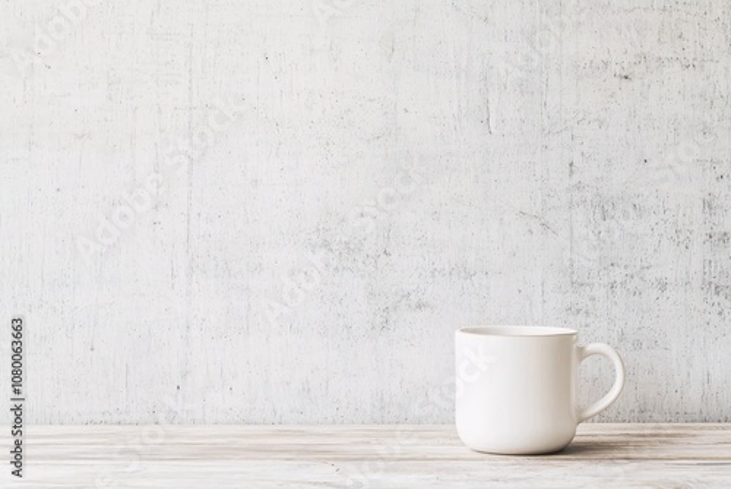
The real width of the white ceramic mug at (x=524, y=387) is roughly 9 cm.
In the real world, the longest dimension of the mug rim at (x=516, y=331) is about 9 cm.
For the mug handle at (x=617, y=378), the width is 3 cm.
